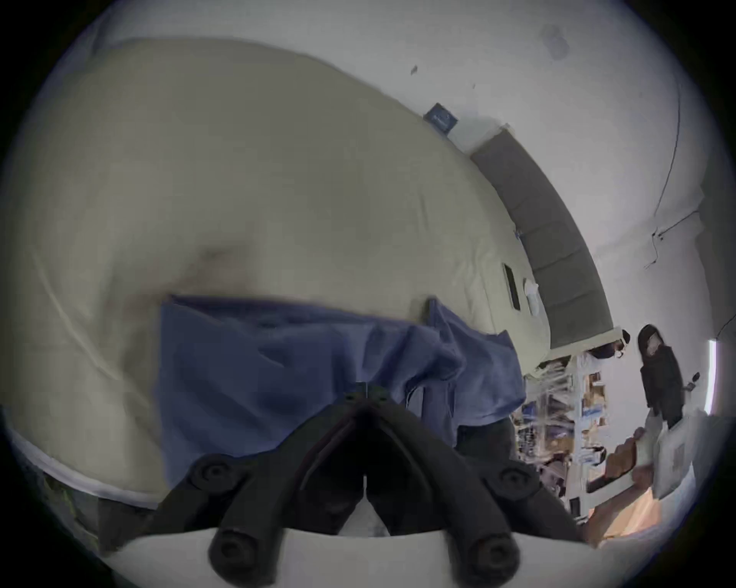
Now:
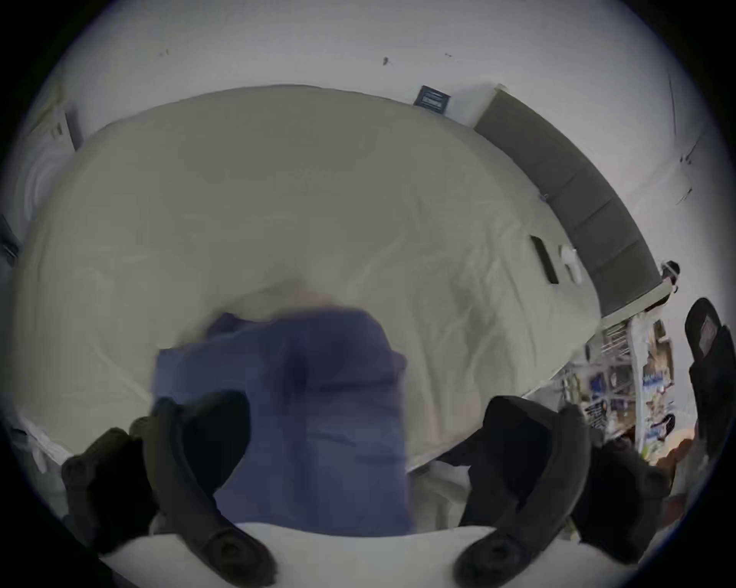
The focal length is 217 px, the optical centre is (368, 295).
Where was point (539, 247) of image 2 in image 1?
[509, 275]
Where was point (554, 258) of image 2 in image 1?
[519, 288]
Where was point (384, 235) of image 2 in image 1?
[395, 224]
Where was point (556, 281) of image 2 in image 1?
[518, 308]
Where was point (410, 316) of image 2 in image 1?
[412, 307]
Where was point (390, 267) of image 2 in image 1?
[398, 256]
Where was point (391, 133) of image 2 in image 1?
[404, 136]
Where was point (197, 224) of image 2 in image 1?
[208, 148]
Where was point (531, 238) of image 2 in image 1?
[504, 266]
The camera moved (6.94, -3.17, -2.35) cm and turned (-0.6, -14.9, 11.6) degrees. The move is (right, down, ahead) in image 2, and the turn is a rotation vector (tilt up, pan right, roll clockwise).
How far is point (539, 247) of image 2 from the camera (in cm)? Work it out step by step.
Same point in image 1: (509, 275)
Lens distortion: too large to triangulate
Depth by eye ≈ 46.8 cm
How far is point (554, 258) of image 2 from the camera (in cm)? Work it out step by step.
Same point in image 1: (519, 288)
Lens distortion: too large to triangulate
Depth by eye ≈ 48.0 cm
